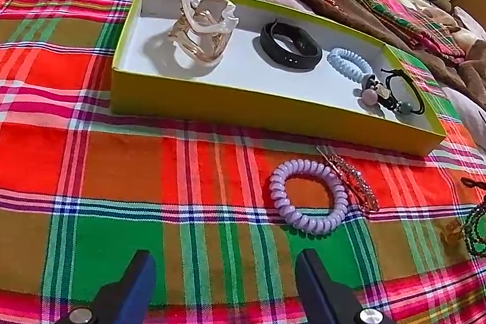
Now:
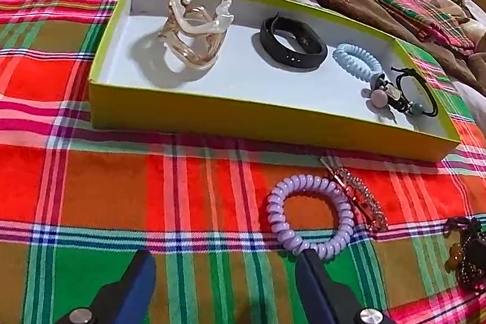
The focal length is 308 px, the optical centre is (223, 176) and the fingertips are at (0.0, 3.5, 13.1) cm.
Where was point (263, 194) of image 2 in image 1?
[265, 175]
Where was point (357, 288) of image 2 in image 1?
[352, 265]
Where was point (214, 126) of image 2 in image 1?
[221, 114]
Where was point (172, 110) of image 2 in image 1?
[186, 98]
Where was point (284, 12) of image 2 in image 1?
[282, 18]
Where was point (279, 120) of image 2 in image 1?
[280, 111]
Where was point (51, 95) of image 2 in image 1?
[70, 84]
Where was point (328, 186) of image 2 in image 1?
[323, 170]
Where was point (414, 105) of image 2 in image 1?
[403, 104]
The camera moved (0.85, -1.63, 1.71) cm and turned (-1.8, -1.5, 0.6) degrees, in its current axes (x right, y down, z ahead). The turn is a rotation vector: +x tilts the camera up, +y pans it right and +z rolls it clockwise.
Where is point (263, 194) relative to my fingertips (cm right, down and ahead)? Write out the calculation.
In image 1: (265, 175)
Lens distortion: small
Corrected for the turn = (265, 175) rotated by (1.8, 1.5, -0.6) degrees = (273, 165)
Parallax in y = 165 − 194 = -29 px
Pixels from centre = 165 − 176 = -11 px
Depth = (focal length × move down − pixels from centre × move ahead) / parallax = (308 × (-1.63) − (-11) × 1.71) / (-29) = (-502.04 − (-18.81)) / (-29) = -483.23 / (-29) = 16.7 cm
Right of the camera = (x − centre x) × depth / focal length = (263 − 223) × 16.7 / 308 = 2.2 cm
Down from the camera = (y − centre y) × depth / focal length = (194 − 176) × 16.7 / 308 = 1.0 cm
From the fingertips = (right, down, depth) − fingertips = (2.2, 1.0, 16.7) − (0.0, 3.5, 13.1) = (2.2, -2.5, 3.6) cm
Between the fingers? no
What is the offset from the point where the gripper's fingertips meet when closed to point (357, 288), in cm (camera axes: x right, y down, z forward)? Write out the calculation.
In image 1: (352, 265)
Lens distortion: too large to triangulate
Estimated depth ≈ 14.6 cm
Right of the camera ≈ 7.2 cm
Down from the camera ≈ 6.0 cm
From the fingertips = (right, down, depth) − fingertips = (7.2, 6.0, 14.6) − (0.0, 3.5, 13.1) = (7.2, 2.5, 1.5) cm
Between the fingers? no
